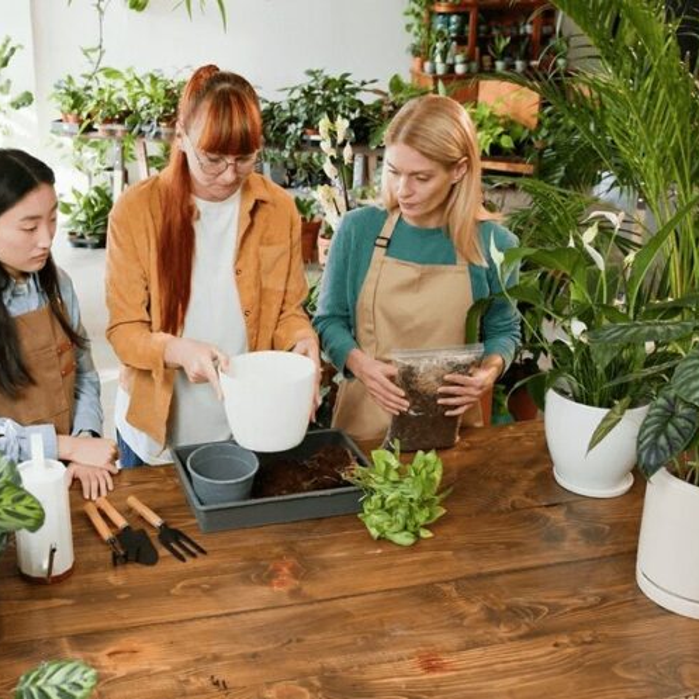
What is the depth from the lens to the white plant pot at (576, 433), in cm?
167.7
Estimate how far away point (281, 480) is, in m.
1.602
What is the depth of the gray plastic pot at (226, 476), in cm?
168.8
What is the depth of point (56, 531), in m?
1.405
